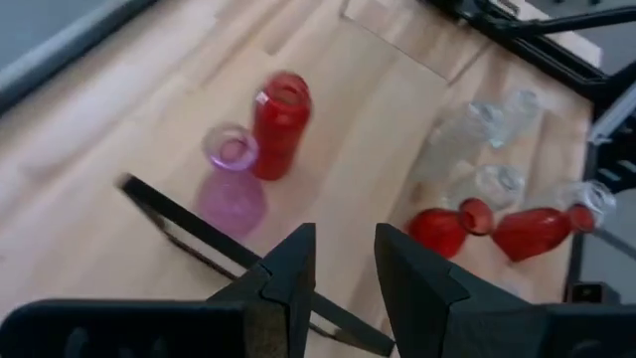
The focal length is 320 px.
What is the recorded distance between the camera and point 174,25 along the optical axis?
466 mm

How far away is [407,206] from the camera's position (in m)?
0.448

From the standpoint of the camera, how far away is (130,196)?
20.2 cm

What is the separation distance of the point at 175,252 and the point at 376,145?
272 mm

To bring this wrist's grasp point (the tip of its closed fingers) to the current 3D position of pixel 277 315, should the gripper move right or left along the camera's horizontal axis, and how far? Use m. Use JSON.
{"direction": "left", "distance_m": 0.017}

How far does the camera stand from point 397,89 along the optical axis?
465mm

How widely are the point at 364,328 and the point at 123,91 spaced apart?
0.406m

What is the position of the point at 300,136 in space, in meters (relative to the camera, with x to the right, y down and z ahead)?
(-0.018, -0.041, 0.292)

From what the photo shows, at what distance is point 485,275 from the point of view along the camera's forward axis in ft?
1.432

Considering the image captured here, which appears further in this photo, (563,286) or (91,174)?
(563,286)

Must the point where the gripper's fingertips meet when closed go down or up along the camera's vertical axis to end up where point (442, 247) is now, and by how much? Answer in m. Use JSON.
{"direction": "down", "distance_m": 0.059}

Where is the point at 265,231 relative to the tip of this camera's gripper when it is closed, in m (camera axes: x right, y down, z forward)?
(-0.068, 0.034, 0.234)

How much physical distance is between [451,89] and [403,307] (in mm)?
553

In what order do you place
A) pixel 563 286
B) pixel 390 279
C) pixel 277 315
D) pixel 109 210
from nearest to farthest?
pixel 277 315 < pixel 390 279 < pixel 109 210 < pixel 563 286

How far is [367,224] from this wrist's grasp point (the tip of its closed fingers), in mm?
271

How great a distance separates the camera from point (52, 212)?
0.340 m

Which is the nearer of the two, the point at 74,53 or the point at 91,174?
the point at 91,174

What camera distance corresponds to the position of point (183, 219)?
0.656 feet

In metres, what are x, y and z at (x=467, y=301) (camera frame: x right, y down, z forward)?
(0.027, 0.022, 0.058)

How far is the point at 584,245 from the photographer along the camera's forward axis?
49.7 centimetres

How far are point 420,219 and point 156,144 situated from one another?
0.345 metres

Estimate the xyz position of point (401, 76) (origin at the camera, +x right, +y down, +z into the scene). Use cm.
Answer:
(12.1, -15.6, 47.7)

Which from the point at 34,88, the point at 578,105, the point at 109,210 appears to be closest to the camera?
the point at 109,210

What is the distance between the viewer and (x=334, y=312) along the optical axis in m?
0.201

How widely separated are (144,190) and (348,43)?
1.235 ft

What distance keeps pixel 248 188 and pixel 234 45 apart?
0.270 m

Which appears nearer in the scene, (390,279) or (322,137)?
(390,279)
